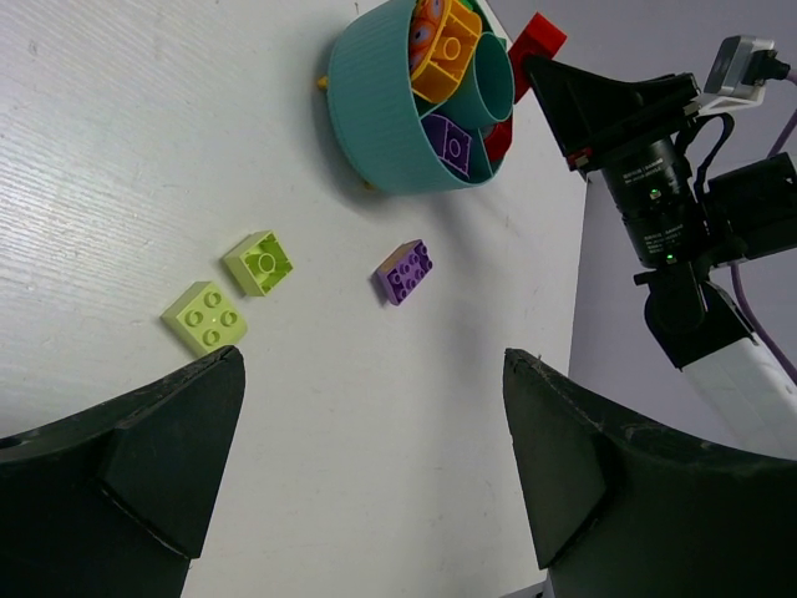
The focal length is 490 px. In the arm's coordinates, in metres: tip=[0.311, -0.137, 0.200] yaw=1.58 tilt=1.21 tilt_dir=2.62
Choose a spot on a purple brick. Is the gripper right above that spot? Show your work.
Purple brick: at (448, 143)
Spot straight below the gripper: (106, 345)
Offset right in the image ≈ 0.190 m
Offset up in the image ≈ 0.145 m
Image right, in the arm's axes = (cos(yaw), sin(yaw)) = (cos(1.58), sin(1.58)) = (-0.009, 1.000)
Image up, in the arm's axes = (-sin(yaw), cos(yaw)) = (-1.000, -0.009)
Move = offset right × image right + offset up × image up = 0.190 × (-0.009, 1.000) + 0.145 × (-1.000, -0.009) = (-0.147, 0.189) m
Goal = tip + move = (0.311, -0.137) + (-0.147, 0.189) = (0.164, 0.052) m
Length of the move = √((-0.147)² + 0.189²) = 0.239 m
Lined up (within 0.02 m)? 0.239 ≥ 0.02, so no
